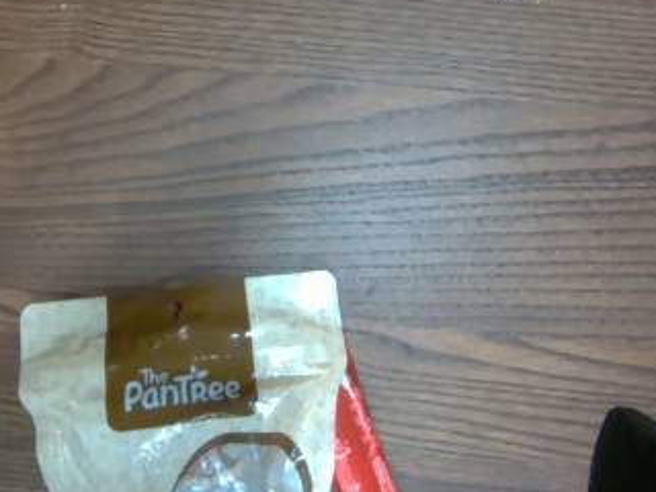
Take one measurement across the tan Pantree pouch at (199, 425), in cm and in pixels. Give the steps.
Real size ≈ 14.2 cm
Opposite edges: (35, 425), (333, 425)
Size in the image = 333 - 35 = 298 px
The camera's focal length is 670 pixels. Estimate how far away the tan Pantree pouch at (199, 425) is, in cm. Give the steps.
Distance from the camera = focal length · real size / size in the image = 670 · 14.2 / 298 = 31.9 cm
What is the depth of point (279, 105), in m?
0.345
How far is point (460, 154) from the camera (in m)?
0.340
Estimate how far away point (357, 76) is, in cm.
34.5
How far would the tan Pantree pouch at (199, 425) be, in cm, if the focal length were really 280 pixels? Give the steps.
Distance from the camera = focal length · real size / size in the image = 280 · 14.2 / 298 = 13.3 cm
